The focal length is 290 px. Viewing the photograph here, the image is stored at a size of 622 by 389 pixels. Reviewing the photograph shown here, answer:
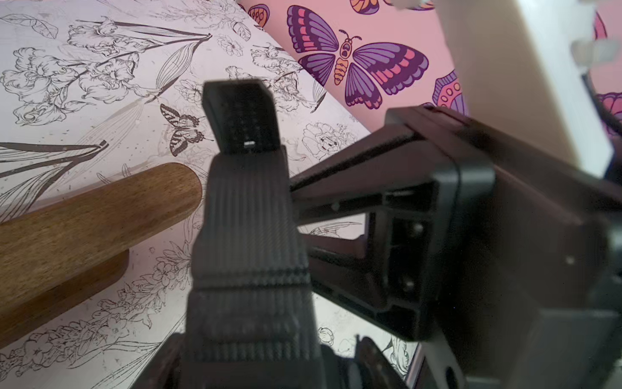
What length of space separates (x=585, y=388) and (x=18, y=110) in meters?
0.466

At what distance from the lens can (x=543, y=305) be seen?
0.072 meters

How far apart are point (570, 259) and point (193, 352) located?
0.085 metres

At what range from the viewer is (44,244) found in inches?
6.70

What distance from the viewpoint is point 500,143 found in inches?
3.83

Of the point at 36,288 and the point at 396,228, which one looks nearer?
the point at 396,228

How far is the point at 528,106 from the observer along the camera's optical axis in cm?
8.6

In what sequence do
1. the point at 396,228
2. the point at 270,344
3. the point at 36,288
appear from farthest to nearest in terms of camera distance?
1. the point at 36,288
2. the point at 396,228
3. the point at 270,344

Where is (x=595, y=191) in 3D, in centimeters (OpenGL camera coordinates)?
(6.2, 0.1, -7.3)

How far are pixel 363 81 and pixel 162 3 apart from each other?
0.434 metres

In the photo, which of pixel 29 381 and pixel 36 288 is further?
pixel 29 381

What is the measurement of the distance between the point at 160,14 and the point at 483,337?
0.639m

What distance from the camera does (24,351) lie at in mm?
196

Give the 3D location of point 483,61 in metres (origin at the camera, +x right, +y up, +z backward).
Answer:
(0.049, 0.037, -0.091)

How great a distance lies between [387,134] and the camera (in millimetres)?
120

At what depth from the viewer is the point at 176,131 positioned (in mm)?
379

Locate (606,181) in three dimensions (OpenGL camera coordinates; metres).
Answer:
(0.068, 0.003, -0.077)

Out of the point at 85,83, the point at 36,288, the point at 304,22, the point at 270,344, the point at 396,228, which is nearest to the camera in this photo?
the point at 270,344

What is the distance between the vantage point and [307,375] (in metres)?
0.065

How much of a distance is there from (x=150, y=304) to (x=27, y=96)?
27.8 cm

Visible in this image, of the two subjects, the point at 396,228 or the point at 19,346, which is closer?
the point at 396,228

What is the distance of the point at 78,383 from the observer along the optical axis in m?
0.204

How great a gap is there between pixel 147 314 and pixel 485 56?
0.298m
